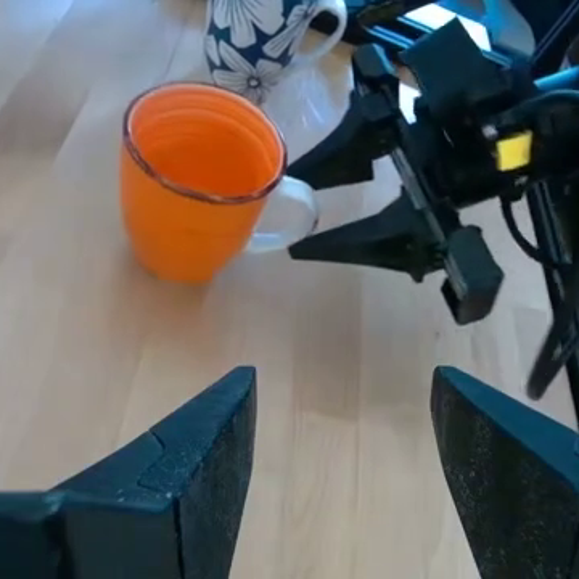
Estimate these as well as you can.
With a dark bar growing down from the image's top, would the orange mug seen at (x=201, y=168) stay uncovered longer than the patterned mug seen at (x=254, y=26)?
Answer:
Yes
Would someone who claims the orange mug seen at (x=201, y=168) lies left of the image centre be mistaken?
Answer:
No
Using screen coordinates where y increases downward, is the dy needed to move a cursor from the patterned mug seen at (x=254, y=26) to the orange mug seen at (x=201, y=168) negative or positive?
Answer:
Positive
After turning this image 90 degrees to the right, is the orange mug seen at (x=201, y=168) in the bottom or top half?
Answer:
Top
